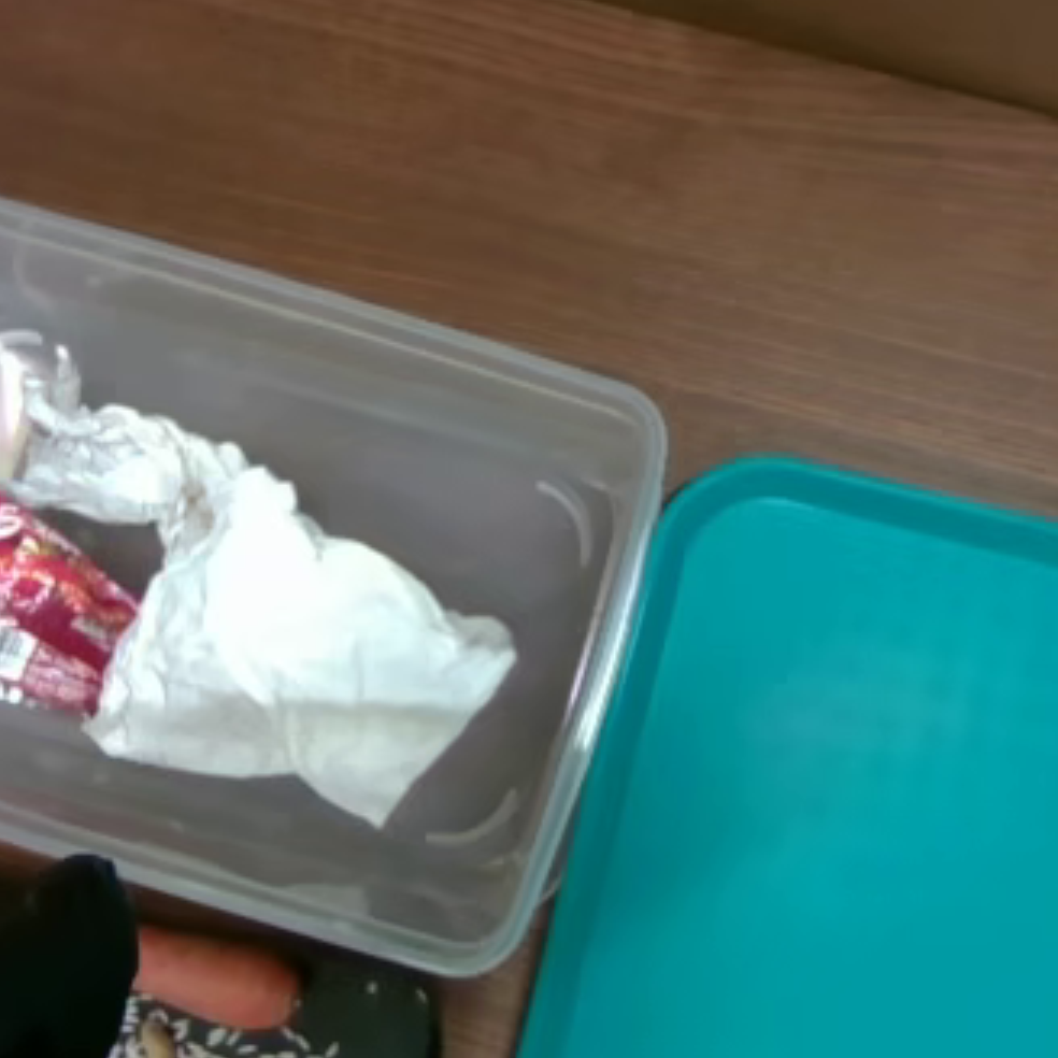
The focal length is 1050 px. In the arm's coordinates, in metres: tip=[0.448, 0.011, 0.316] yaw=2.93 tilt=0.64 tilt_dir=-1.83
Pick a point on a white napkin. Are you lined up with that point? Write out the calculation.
White napkin: at (298, 669)
Spot straight below the gripper: (602, 780)
Error right in the picture ≈ -0.110 m
Error up in the picture ≈ 0.040 m
Picture right, in the arm's axes = (cos(yaw), sin(yaw)) = (cos(2.93), sin(2.93)) = (-0.978, 0.210)
Picture up, in the arm's axes = (-sin(yaw), cos(yaw)) = (-0.210, -0.978)
Move = error right * picture right + error up * picture up = -0.110 * (-0.978, 0.210) + 0.040 * (-0.210, -0.978) = (0.099, -0.062) m
New position = tip + move = (0.448, 0.011) + (0.099, -0.062) = (0.547, -0.051) m
Distance to move = sqrt(0.099^2 + (-0.062)^2) = 0.117 m
Lined up (within 0.02 m)? 0.117 >= 0.02, so no
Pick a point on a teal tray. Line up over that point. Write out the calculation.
Teal tray: at (978, 714)
Spot straight below the gripper: (602, 780)
Error right in the picture ≈ 0.148 m
Error up in the picture ≈ 0.026 m
Picture right, in the arm's axes = (cos(yaw), sin(yaw)) = (cos(2.93), sin(2.93)) = (-0.978, 0.210)
Picture up, in the arm's axes = (-sin(yaw), cos(yaw)) = (-0.210, -0.978)
Move = error right * picture right + error up * picture up = 0.148 * (-0.978, 0.210) + 0.026 * (-0.210, -0.978) = (-0.150, 0.006) m
New position = tip + move = (0.448, 0.011) + (-0.150, 0.006) = (0.298, 0.017) m
Distance to move = sqrt((-0.150)^2 + 0.006^2) = 0.150 m
Lined up already (within 0.02 m)? 0.150 >= 0.02, so no
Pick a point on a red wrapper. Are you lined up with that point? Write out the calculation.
Red wrapper: at (27, 611)
Spot straight below the gripper: (602, 780)
Error right in the picture ≈ -0.213 m
Error up in the picture ≈ 0.061 m
Picture right, in the arm's axes = (cos(yaw), sin(yaw)) = (cos(2.93), sin(2.93)) = (-0.978, 0.210)
Picture up, in the arm's axes = (-sin(yaw), cos(yaw)) = (-0.210, -0.978)
Move = error right * picture right + error up * picture up = -0.213 * (-0.978, 0.210) + 0.061 * (-0.210, -0.978) = (0.196, -0.104) m
New position = tip + move = (0.448, 0.011) + (0.196, -0.104) = (0.644, -0.093) m
Distance to move = sqrt(0.196^2 + (-0.104)^2) = 0.222 m
Lined up (within 0.02 m)? 0.222 >= 0.02, so no
